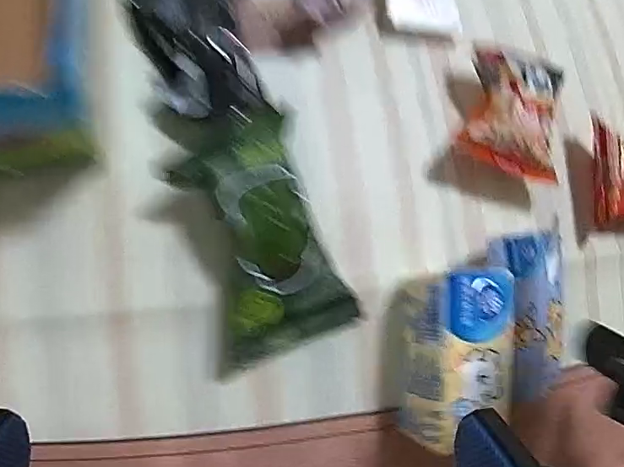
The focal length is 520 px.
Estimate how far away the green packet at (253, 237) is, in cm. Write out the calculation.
True size ≈ 12.0 cm
Opposite edges: (212, 134), (296, 344)
Size in the image = √((296 - 212)² + (344 - 134)²) = 226 px
Depth = focal length × true size / size in the image = 520 × 12.0 / 226 = 27.6 cm
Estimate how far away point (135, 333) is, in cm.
28.9
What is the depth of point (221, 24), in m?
0.290
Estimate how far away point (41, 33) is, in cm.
29.5
